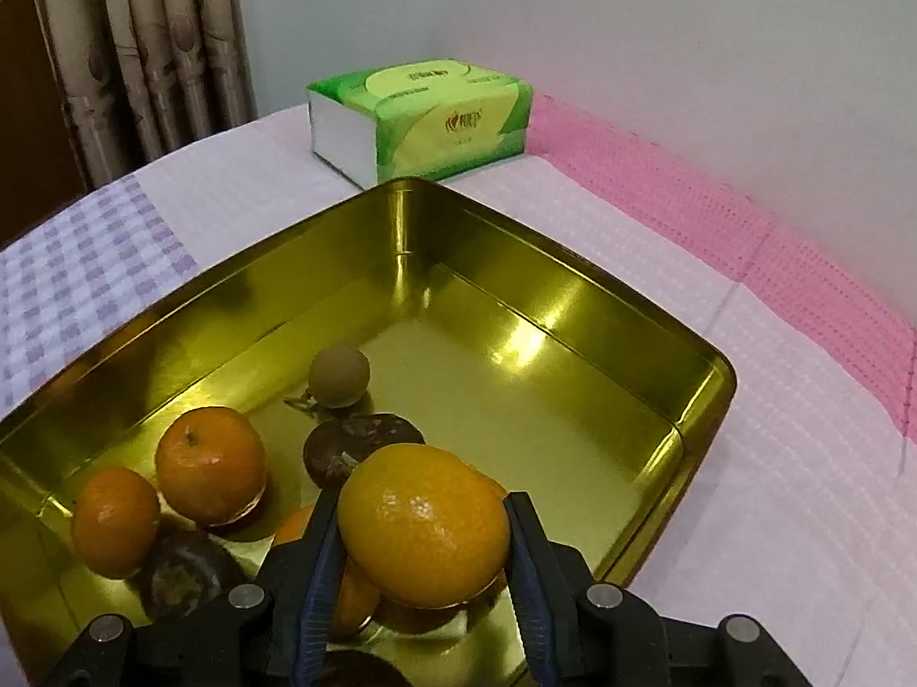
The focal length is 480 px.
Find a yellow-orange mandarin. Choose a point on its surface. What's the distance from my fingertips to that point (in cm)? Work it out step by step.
Where the fingertips would meet: pixel (425, 514), depth ≈ 12.9 cm
Yellow-orange mandarin: pixel (424, 525), depth ≈ 9.5 cm
Ahead = object depth - fingertip depth = 9.5 - 12.9 = -3.4 cm
Right of the fingertips ≈ 0.0 cm
Down from the fingertips ≈ -0.7 cm
Total distance = √(ahead² + right² + down²) = √((-3.4)² + 0.0² + (-0.7)²) = 3.5 cm
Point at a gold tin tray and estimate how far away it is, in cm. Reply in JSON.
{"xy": [614, 320], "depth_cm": 18.0}
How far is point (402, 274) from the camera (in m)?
0.240
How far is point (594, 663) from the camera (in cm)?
6.6
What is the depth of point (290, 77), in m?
0.776
